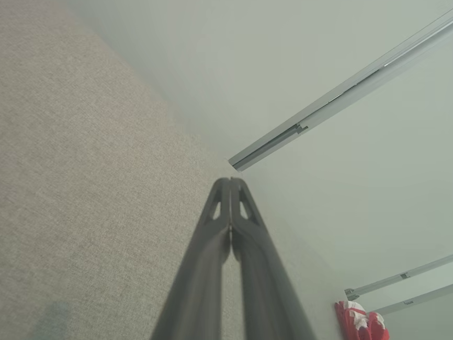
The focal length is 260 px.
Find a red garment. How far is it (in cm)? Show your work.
Pixel: (363, 327)
Opposite edges: (339, 322), (383, 322)
Size in pixels = 383 - 339 = 44 px
Actual size ≈ 8.0 cm
Distance from the camera = focal length · actual size / size in pixels = 260 · 8.0 / 44 = 47.3 cm
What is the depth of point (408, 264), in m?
1.194
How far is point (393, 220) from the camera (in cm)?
102.4
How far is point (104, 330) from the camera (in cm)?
17.0
